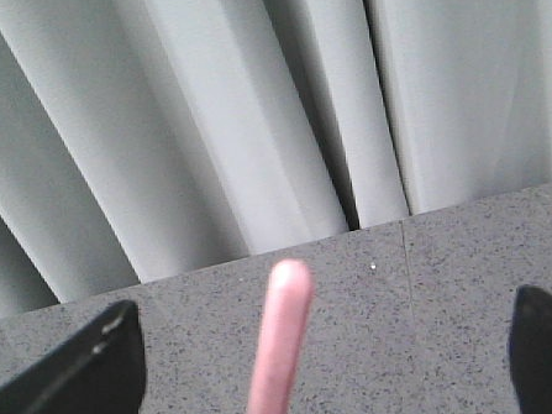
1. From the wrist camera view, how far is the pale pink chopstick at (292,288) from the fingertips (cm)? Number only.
2.0
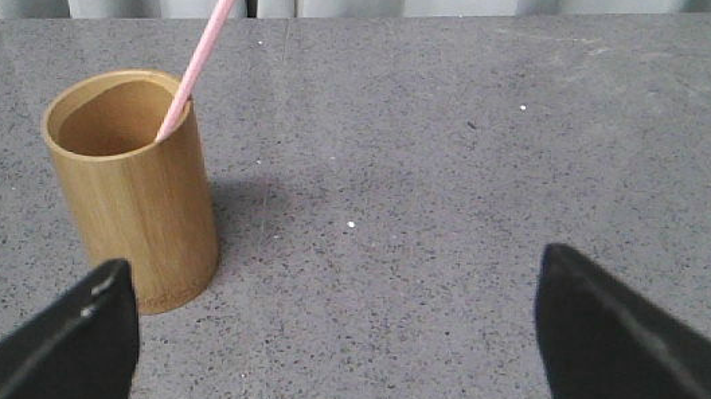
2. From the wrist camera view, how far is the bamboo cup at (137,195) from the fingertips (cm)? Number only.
25.4
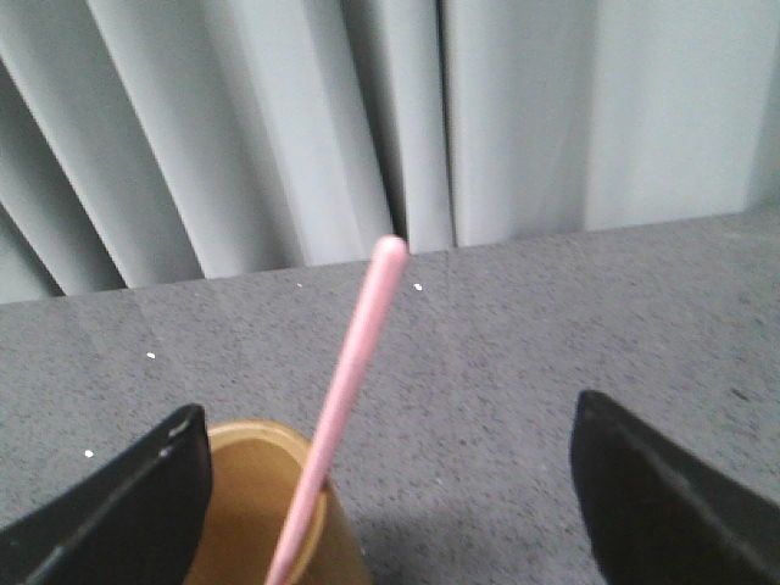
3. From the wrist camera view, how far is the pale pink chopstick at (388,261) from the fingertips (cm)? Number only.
5.1
